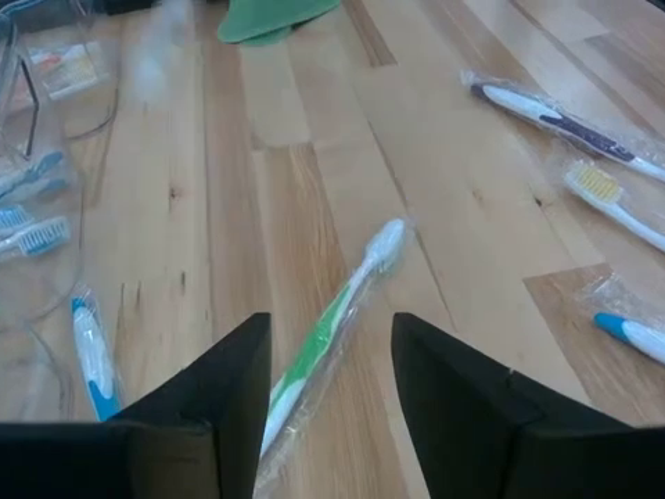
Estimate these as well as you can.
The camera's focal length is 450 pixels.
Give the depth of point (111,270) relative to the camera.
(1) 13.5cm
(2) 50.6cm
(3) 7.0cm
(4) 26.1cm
(4)
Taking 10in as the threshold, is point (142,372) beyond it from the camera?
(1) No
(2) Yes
(1)
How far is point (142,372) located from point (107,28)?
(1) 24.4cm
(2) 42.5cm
(2)
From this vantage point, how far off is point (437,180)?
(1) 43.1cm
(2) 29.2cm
(2)
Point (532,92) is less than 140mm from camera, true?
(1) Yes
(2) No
(2)
